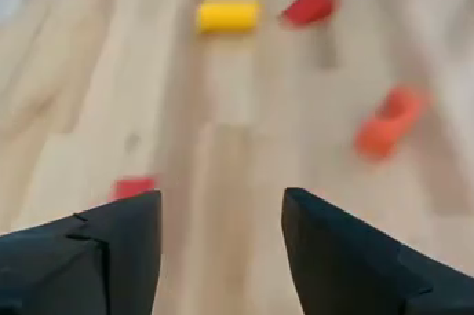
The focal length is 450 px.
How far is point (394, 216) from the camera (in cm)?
34.0
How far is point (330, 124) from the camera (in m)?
0.398
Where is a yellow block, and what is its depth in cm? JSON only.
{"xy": [226, 15], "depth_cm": 46.2}
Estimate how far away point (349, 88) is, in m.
0.427
